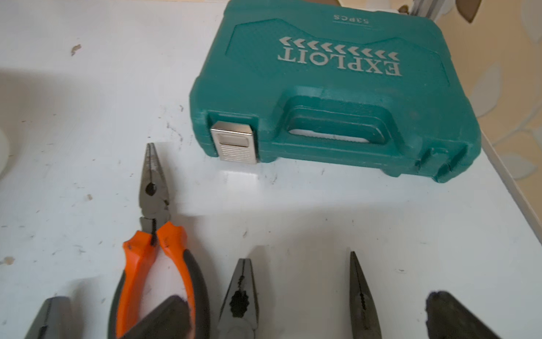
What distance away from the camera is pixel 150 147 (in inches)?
8.99

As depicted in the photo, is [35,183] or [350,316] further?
[35,183]

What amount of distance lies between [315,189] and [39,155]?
240 mm

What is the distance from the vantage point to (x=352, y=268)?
0.576ft

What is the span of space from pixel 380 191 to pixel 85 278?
236 mm

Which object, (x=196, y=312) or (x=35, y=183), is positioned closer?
(x=196, y=312)

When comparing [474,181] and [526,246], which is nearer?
[526,246]

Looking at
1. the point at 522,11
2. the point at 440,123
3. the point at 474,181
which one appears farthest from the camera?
the point at 522,11

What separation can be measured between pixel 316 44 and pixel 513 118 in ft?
0.84

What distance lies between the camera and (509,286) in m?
0.17

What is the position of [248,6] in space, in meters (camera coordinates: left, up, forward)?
(0.022, 0.162, 0.268)

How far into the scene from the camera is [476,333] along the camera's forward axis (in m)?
0.06

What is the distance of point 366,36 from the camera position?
25.1cm

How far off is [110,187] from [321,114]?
18.7 centimetres

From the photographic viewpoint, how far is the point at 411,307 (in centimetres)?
17.0

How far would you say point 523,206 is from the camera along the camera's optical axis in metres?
0.24

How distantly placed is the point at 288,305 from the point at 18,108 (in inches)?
11.88

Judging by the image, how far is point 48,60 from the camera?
305 millimetres

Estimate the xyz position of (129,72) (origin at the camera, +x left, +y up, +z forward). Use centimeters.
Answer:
(15.5, 10.1, 29.9)

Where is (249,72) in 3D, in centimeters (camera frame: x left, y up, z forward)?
(1.7, 7.8, 21.7)

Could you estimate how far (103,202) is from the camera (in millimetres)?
216

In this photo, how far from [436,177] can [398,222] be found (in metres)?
0.06

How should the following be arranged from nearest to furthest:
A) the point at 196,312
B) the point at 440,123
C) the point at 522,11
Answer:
1. the point at 196,312
2. the point at 440,123
3. the point at 522,11
